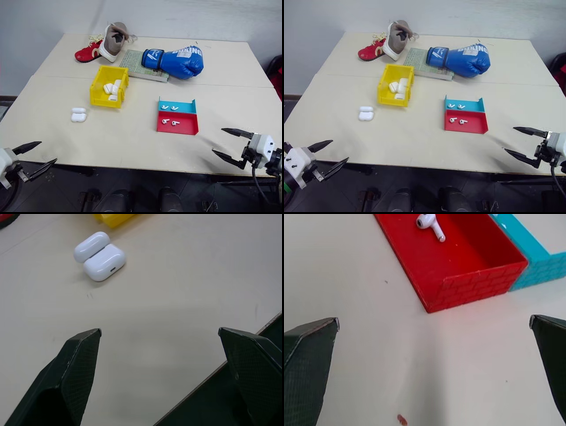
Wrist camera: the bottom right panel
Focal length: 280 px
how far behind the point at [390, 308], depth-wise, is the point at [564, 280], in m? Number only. 0.076
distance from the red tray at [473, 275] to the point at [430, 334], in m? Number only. 0.047
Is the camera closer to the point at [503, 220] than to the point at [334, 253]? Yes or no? no
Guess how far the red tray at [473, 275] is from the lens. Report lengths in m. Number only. 0.176
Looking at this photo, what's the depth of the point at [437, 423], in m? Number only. 0.153
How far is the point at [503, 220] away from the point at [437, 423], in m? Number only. 0.222
